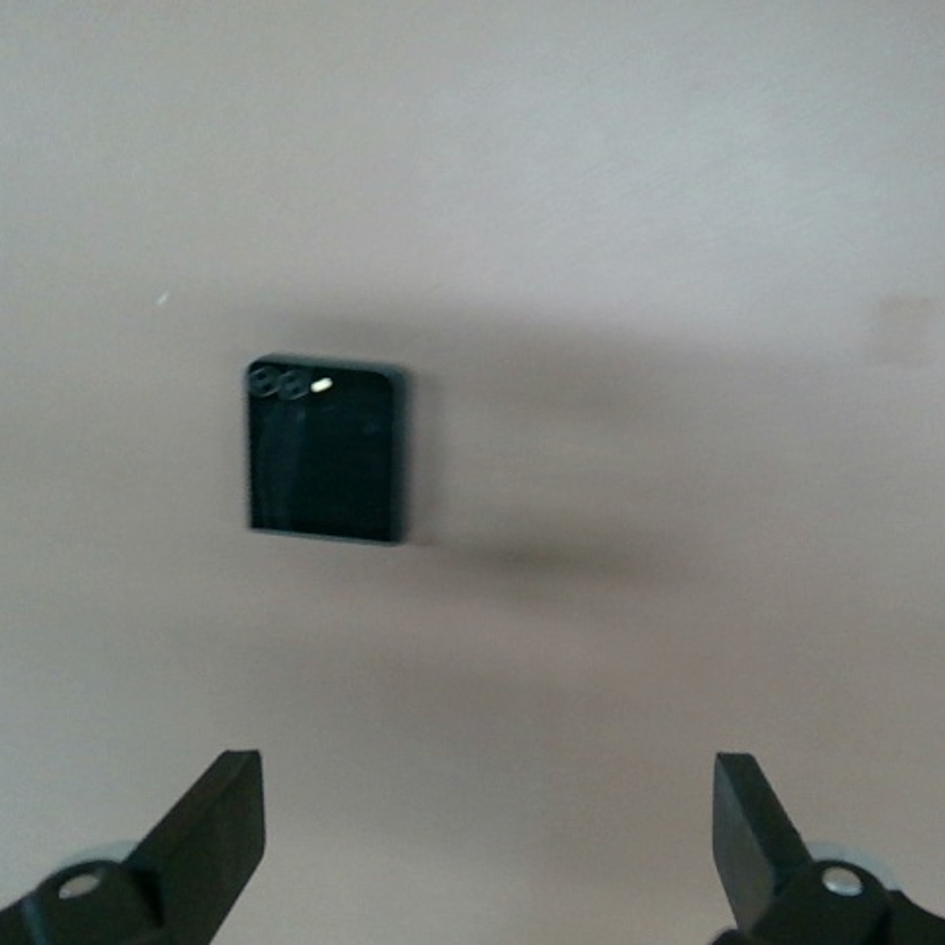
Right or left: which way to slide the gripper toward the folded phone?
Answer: Going by the photo, left.
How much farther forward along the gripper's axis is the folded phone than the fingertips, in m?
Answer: About 0.184 m.
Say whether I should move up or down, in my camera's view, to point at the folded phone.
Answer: Go up to aim at the folded phone.
